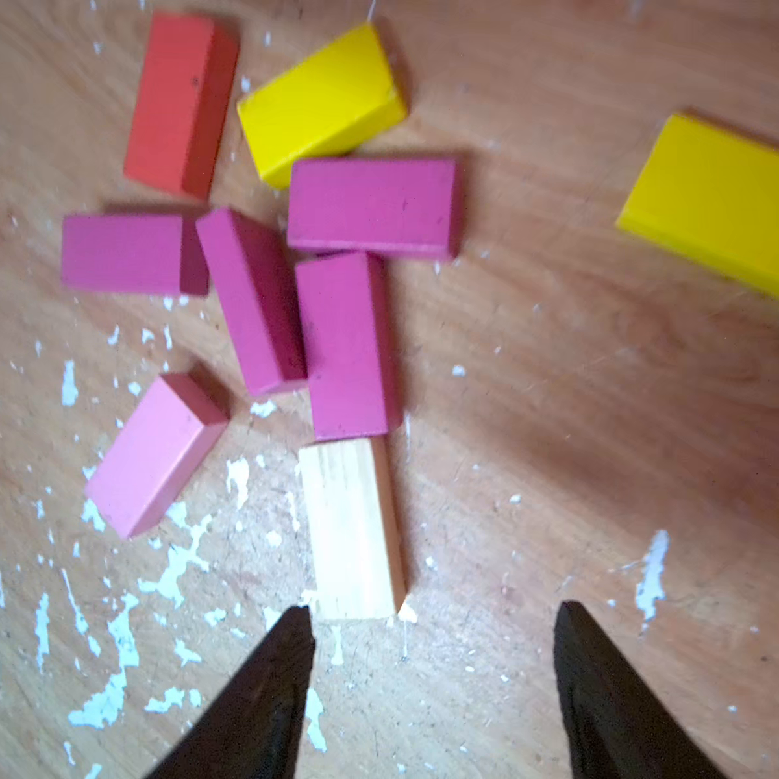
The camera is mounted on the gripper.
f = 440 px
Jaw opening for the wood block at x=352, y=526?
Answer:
roughly 3.4 centimetres
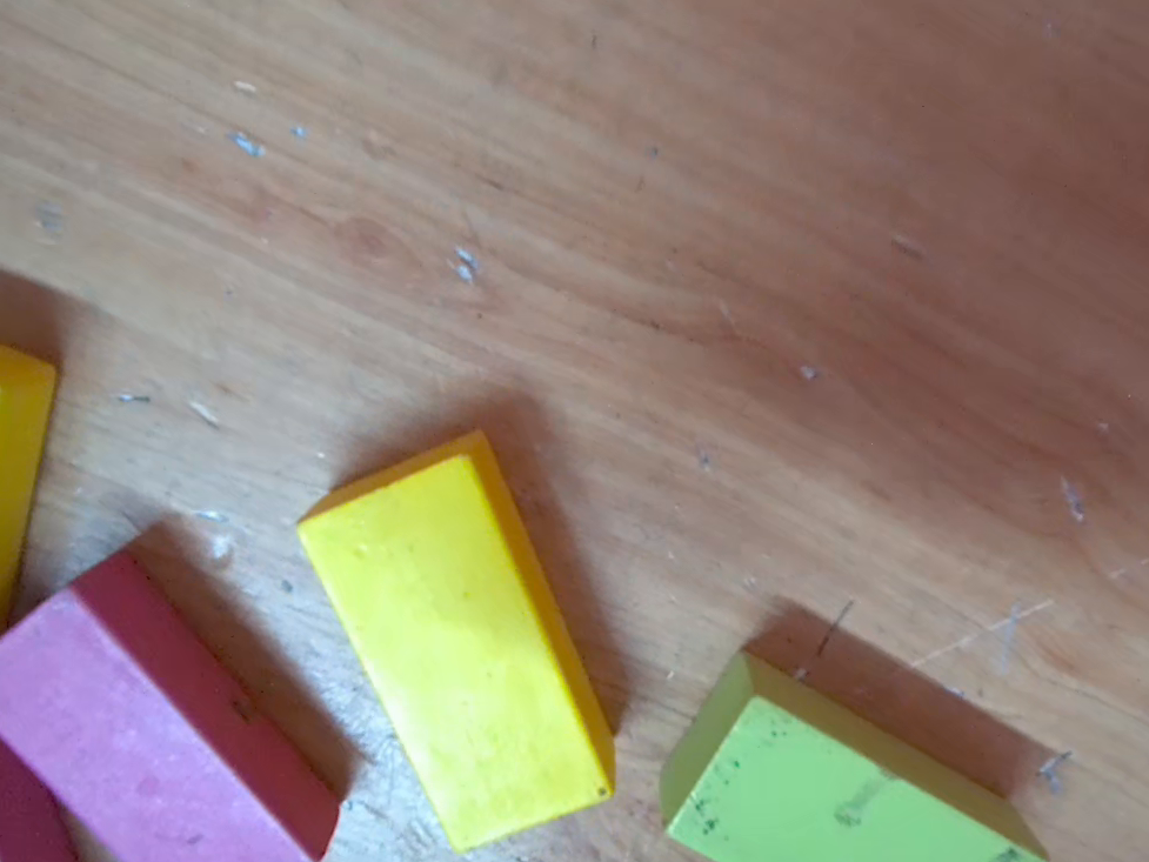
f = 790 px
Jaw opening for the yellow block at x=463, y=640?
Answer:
roughly 3.2 centimetres
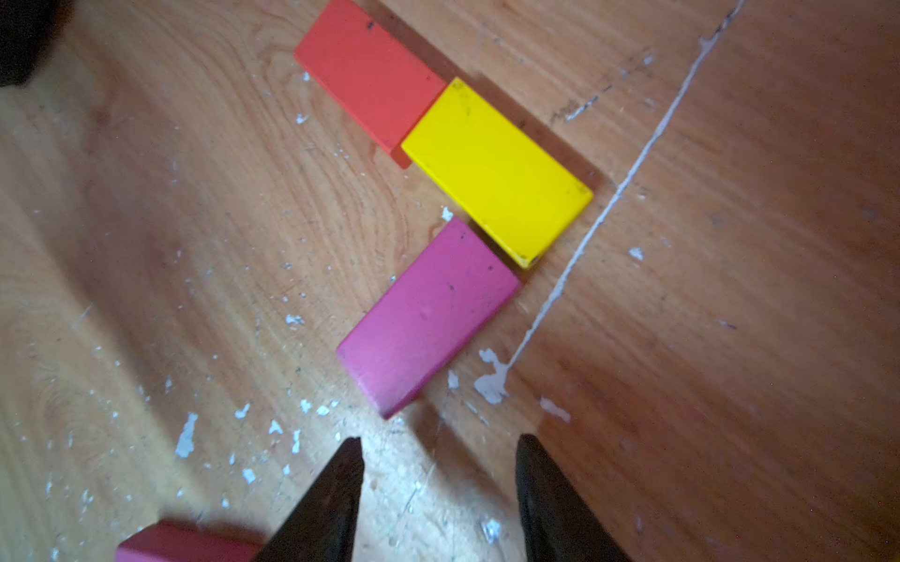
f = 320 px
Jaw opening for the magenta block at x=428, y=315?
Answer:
roughly 3.0 centimetres
